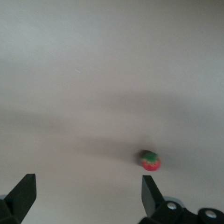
Measured left/right from the fingertips, the toy strawberry located at (150, 161) sits 9cm right.
